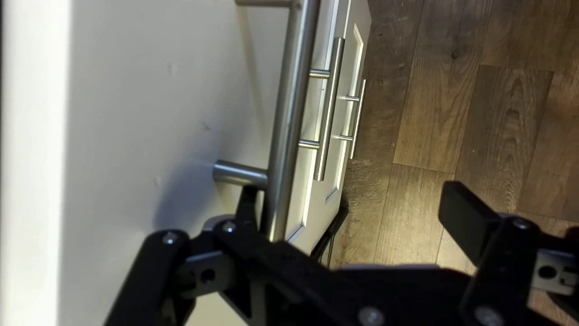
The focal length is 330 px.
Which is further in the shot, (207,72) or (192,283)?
(207,72)

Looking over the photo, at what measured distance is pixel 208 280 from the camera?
4.50 inches

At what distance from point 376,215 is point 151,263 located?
98.6 centimetres

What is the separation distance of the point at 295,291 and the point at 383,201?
0.98 meters

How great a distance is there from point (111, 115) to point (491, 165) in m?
0.99

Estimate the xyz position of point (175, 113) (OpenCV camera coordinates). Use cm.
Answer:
(-4.5, -1.9, 12.8)

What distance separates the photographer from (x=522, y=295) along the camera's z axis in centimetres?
7.7

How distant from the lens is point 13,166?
8.9 centimetres

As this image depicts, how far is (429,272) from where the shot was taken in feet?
0.31

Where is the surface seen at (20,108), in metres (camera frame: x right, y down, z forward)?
(-0.071, -0.014, 0.087)

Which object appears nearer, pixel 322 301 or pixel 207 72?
pixel 322 301

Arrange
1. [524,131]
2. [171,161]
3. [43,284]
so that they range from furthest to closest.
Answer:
[524,131]
[171,161]
[43,284]

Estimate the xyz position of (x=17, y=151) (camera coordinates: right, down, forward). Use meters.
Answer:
(-0.073, -0.003, 0.089)

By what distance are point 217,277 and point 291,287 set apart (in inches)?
1.71

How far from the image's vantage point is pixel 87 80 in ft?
0.30

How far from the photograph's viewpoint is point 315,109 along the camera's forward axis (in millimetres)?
436

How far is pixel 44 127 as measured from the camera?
89mm

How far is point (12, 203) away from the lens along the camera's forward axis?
0.298 feet

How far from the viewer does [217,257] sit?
0.11 metres

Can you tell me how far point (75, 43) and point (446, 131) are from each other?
97.7 cm

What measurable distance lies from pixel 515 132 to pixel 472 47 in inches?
9.91

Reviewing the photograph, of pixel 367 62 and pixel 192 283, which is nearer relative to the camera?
pixel 192 283

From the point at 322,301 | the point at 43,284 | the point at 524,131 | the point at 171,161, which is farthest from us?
the point at 524,131
